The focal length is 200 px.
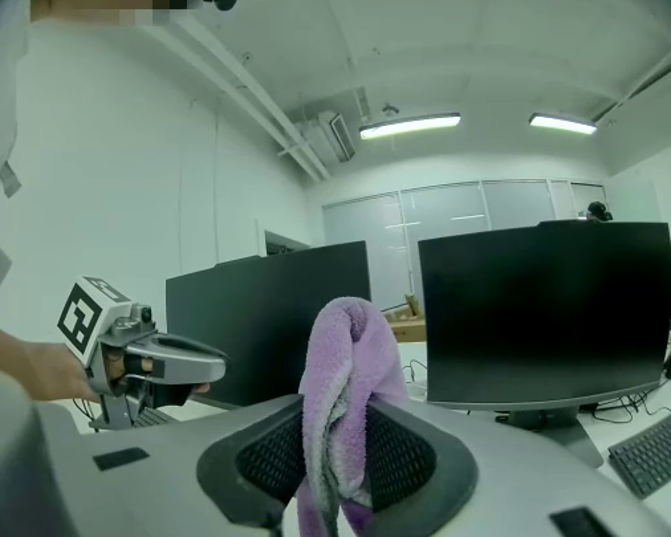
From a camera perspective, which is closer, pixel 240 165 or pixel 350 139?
pixel 240 165

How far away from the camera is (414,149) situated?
269.5 centimetres

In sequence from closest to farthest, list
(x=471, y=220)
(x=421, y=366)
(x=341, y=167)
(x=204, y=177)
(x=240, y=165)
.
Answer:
1. (x=421, y=366)
2. (x=204, y=177)
3. (x=240, y=165)
4. (x=471, y=220)
5. (x=341, y=167)

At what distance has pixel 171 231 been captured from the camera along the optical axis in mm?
1083

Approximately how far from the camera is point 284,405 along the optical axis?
0.255 feet

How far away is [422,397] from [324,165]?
3269 millimetres

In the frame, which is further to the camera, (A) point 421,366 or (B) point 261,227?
(B) point 261,227

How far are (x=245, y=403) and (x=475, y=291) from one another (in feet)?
1.60

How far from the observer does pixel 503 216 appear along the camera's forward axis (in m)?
2.29

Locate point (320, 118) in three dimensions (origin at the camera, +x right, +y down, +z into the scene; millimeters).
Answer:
(-190, -1858, 2217)

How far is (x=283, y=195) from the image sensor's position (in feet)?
8.23

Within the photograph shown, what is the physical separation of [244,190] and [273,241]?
82.3 centimetres

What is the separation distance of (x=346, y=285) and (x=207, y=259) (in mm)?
1380

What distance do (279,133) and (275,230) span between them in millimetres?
1070

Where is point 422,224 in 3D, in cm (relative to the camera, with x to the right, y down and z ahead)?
(119.5, -62.3, 264.7)

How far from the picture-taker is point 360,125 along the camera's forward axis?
112.06 inches

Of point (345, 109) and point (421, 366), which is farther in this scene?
point (345, 109)

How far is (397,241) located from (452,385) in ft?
8.52

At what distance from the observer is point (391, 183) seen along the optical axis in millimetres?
2786

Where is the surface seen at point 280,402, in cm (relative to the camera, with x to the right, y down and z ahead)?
(-2.6, 6.2, 8.0)

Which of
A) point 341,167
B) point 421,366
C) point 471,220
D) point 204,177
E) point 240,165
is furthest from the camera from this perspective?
point 341,167

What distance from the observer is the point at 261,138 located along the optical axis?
2183mm

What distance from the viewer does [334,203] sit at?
3.03 m
